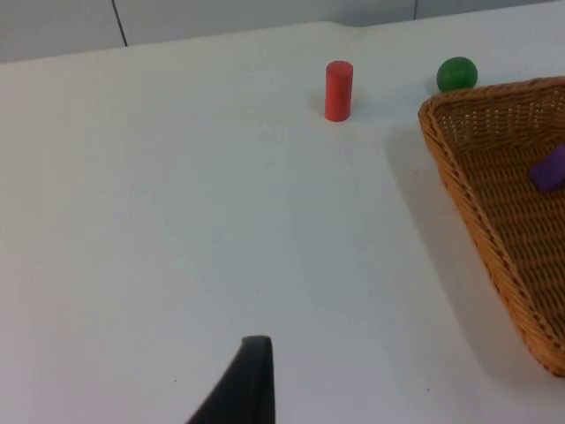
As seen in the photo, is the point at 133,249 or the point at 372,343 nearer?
the point at 372,343

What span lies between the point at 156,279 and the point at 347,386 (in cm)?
19.6

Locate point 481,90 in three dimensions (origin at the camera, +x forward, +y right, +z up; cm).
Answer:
(55.3, 19.8, 13.3)

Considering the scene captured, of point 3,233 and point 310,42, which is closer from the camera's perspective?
point 3,233

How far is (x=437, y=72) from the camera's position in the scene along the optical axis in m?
0.647

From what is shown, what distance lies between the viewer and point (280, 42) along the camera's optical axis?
2.481ft

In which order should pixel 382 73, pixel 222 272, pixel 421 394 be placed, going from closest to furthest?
1. pixel 421 394
2. pixel 222 272
3. pixel 382 73

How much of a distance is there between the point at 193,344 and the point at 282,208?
0.167 meters

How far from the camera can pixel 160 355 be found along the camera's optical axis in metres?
0.445

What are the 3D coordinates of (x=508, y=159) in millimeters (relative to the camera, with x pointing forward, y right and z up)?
(566, 231, 65)

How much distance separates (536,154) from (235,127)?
330mm

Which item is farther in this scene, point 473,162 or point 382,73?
point 382,73

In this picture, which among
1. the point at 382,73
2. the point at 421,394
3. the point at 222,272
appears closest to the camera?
the point at 421,394

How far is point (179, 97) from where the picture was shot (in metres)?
0.681

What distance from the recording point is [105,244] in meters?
0.525

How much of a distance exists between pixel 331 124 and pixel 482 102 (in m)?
0.166

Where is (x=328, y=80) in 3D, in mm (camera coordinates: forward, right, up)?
(608, 48, 158)

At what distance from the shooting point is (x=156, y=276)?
49.8 centimetres

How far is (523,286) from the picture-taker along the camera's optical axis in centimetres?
40.4

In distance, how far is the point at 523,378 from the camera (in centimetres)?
41.8

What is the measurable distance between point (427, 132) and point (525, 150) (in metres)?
0.128

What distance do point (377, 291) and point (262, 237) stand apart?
0.400 feet

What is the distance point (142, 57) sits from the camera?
747 millimetres
